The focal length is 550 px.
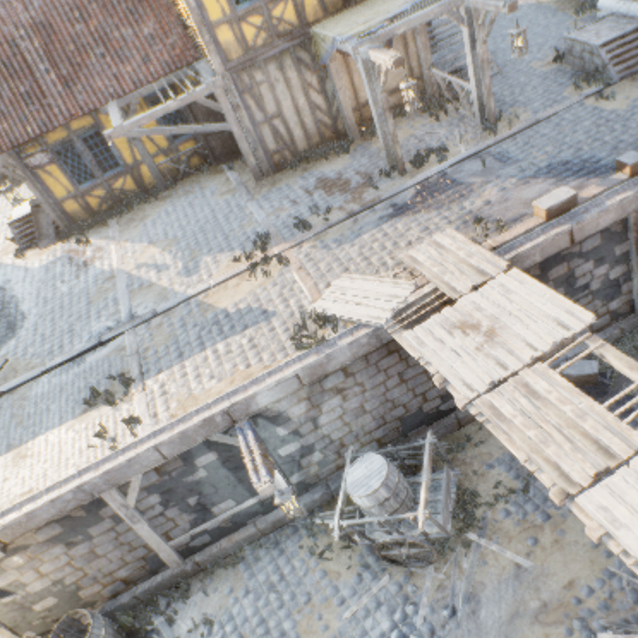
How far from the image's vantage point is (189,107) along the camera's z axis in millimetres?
18412

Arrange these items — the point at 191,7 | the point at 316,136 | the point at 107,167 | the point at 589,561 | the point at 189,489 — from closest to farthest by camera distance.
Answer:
the point at 589,561
the point at 189,489
the point at 191,7
the point at 316,136
the point at 107,167

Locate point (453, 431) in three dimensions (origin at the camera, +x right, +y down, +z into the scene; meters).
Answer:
(3.04, 2.56, 11.85)

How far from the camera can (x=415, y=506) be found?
32.4ft

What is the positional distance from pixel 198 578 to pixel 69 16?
16.3m

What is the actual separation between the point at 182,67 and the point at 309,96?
13.3ft

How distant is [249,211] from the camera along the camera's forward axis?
1606 cm

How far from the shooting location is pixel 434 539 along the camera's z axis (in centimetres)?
990

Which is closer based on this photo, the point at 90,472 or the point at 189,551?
the point at 90,472

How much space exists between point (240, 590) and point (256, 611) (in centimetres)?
62

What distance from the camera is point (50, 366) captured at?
43.8ft

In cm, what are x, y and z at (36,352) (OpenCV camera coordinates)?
(-688, 94, 1418)

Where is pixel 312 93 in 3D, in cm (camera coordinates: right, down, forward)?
(-7, -624, 1663)

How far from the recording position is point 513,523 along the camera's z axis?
385 inches

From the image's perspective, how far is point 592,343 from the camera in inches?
318

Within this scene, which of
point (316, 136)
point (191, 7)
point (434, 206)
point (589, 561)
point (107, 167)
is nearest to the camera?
point (589, 561)

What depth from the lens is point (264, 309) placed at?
1214cm

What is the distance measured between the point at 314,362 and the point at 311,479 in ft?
9.60

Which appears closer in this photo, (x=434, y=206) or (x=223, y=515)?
(x=223, y=515)

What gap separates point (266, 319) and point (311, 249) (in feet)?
8.01

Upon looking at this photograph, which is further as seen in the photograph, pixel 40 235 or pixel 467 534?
pixel 40 235

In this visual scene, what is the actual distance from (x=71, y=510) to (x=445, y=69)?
17135 millimetres

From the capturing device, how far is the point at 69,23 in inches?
708
